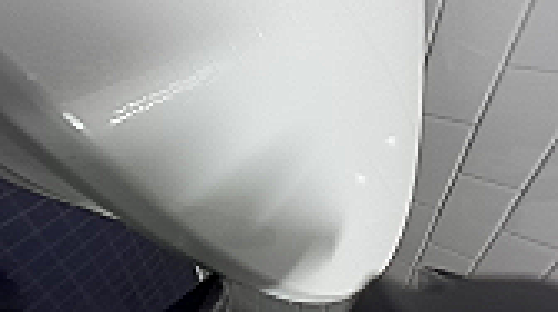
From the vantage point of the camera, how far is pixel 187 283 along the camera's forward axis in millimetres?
1079

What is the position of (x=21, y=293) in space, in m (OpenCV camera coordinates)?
(-0.503, 0.258, 0.587)

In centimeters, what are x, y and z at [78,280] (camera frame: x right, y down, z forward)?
(-46.0, 27.2, 69.0)

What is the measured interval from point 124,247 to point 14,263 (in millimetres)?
245

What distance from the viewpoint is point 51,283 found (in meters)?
0.64

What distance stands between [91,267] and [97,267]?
1.9cm

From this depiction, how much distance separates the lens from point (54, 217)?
24.00 inches

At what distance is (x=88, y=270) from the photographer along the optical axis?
70.7 centimetres

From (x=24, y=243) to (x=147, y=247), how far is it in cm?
32.3

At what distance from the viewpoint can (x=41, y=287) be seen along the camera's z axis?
2.030ft

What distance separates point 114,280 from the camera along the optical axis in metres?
0.78

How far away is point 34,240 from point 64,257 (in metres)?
0.08

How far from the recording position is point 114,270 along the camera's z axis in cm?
77.5

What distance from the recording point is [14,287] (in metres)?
0.57
